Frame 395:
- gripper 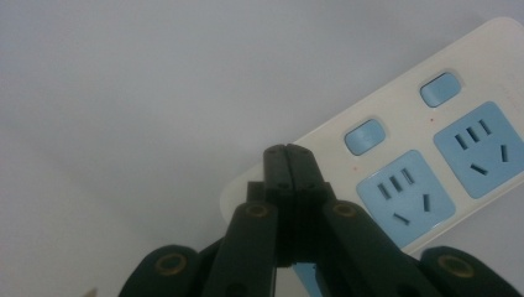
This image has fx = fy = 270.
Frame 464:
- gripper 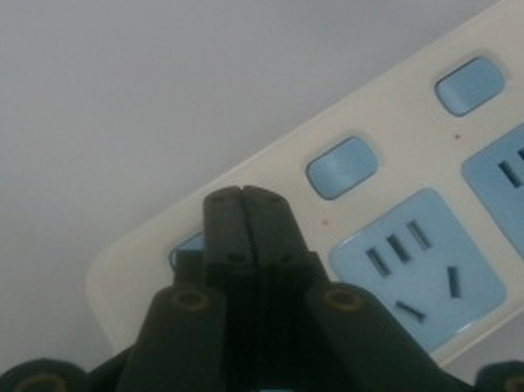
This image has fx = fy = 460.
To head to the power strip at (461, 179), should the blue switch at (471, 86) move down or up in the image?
down

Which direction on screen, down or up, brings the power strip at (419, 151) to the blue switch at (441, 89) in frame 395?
up

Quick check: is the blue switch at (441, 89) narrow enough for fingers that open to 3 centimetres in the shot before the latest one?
Yes.

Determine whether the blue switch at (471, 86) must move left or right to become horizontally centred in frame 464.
left

